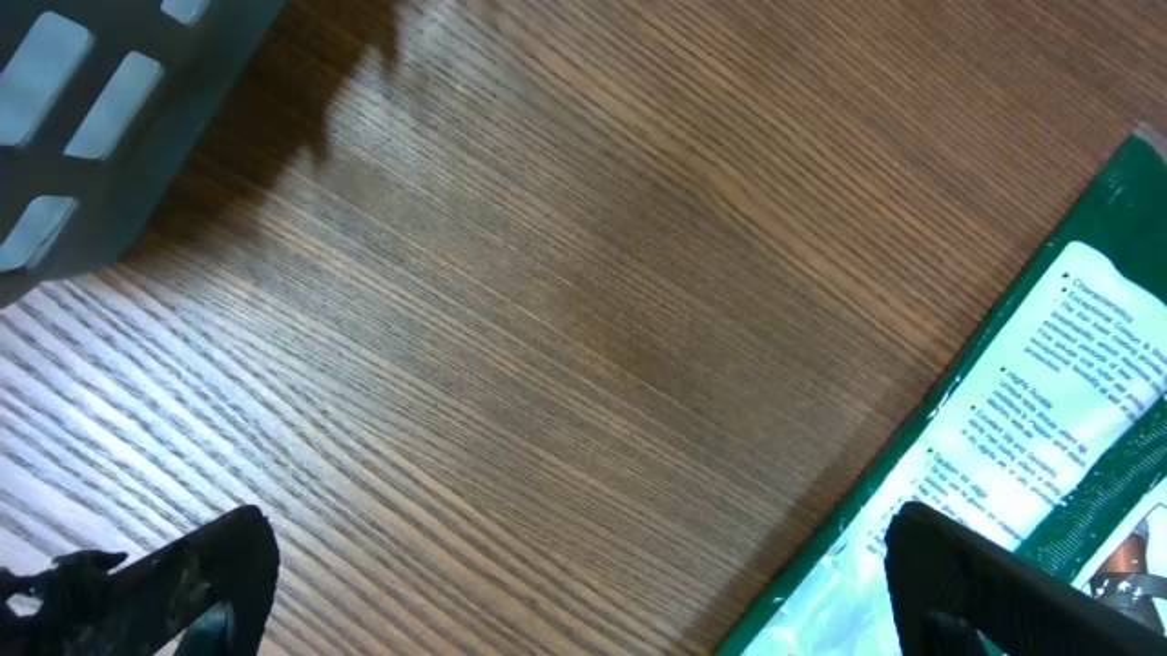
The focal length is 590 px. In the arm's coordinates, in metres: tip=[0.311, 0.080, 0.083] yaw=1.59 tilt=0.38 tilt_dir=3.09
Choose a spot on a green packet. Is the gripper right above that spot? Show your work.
Green packet: pixel (1027, 449)
Spot straight below the gripper: (574, 413)
Gap right in the image: about 0.141 m
Gap up in the image: about -0.009 m
Image right, in the arm's axes = (cos(yaw), sin(yaw)) = (cos(1.59), sin(1.59)) = (-0.019, 1.000)
Image up, in the arm's axes = (-sin(yaw), cos(yaw)) = (-1.000, -0.019)
Move = gap right * image right + gap up * image up = 0.141 * (-0.019, 1.000) + (-0.009) * (-1.000, -0.019) = (0.006, 0.141) m
Target = tip + move = (0.311, 0.080) + (0.006, 0.141) = (0.317, 0.221) m
Distance to move = sqrt(0.006^2 + 0.141^2) = 0.141 m
Lined up (within 0.02 m)? 0.141 >= 0.02, so no
